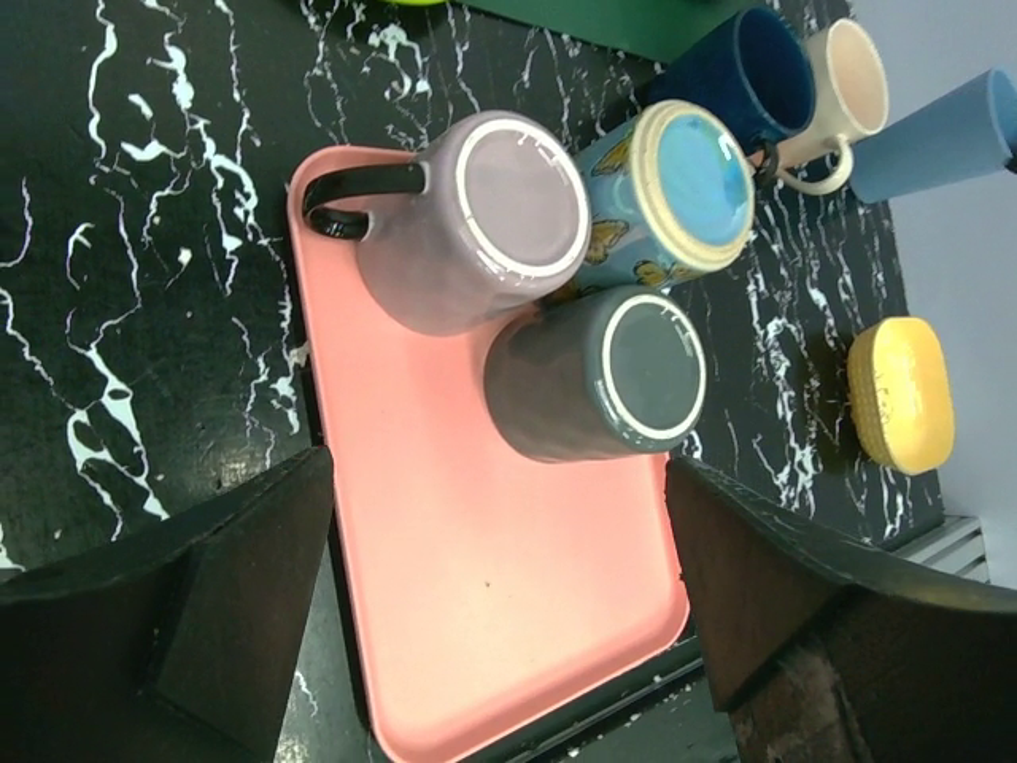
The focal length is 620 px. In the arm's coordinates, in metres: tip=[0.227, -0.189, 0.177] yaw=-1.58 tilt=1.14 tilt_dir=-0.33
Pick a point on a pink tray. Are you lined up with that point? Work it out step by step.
Pink tray: at (514, 579)
Going straight down, the gripper lands at: (303, 478)
Gap right in the image ≈ 0.118 m
Gap up in the image ≈ -0.052 m
Image right, in the arm's axes = (cos(yaw), sin(yaw)) = (cos(-1.58), sin(-1.58)) = (-0.009, -1.000)
Image up, in the arm's axes = (-sin(yaw), cos(yaw)) = (1.000, -0.009)
Move = gap right * image right + gap up * image up = 0.118 * (-0.009, -1.000) + (-0.052) * (1.000, -0.009) = (-0.053, -0.118) m
Goal = tip + move = (0.227, -0.189) + (-0.053, -0.118) = (0.174, -0.307) m
Length of the move = sqrt((-0.053)^2 + (-0.118)^2) = 0.129 m
Lined up (within 0.02 m)? 0.129 >= 0.02, so no
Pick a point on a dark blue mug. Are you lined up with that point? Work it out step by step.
Dark blue mug: at (739, 56)
Going straight down, the gripper lands at: (303, 478)
Gap right in the image ≈ 0.228 m
Gap up in the image ≈ 0.267 m
Image right, in the arm's axes = (cos(yaw), sin(yaw)) = (cos(-1.58), sin(-1.58)) = (-0.009, -1.000)
Image up, in the arm's axes = (-sin(yaw), cos(yaw)) = (1.000, -0.009)
Move = gap right * image right + gap up * image up = 0.228 * (-0.009, -1.000) + 0.267 * (1.000, -0.009) = (0.265, -0.230) m
Goal = tip + move = (0.227, -0.189) + (0.265, -0.230) = (0.492, -0.419) m
Length of the move = sqrt(0.265^2 + (-0.230)^2) = 0.351 m
Lined up (within 0.02 m)? 0.351 >= 0.02, so no
